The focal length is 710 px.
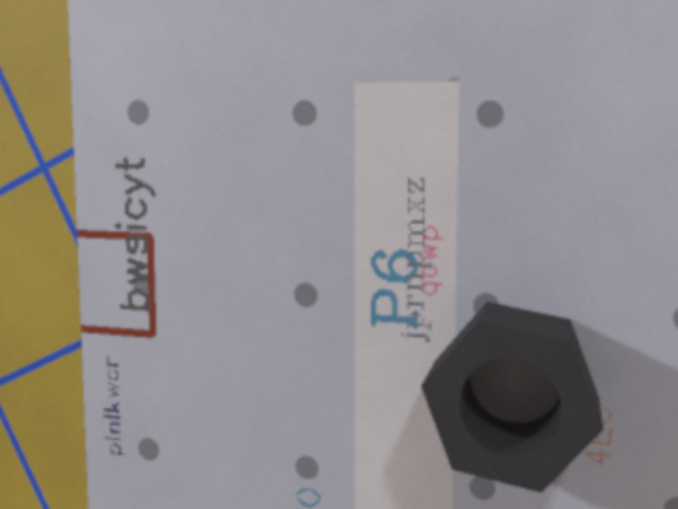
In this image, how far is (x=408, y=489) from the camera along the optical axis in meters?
0.205

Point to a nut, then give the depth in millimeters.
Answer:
(501,439), 182 millimeters

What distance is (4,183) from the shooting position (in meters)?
0.230

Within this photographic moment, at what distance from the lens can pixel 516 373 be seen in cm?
19.0

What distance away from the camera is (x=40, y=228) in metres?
0.229

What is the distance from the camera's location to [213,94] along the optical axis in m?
0.203

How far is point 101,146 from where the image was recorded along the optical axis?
217mm

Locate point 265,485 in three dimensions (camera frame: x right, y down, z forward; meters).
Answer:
(-0.021, 0.068, 0.219)

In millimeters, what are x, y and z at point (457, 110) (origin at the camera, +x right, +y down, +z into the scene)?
(31, -38, 183)

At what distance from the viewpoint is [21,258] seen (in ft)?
0.765

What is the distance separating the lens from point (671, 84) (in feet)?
0.543

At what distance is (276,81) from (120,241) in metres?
0.069
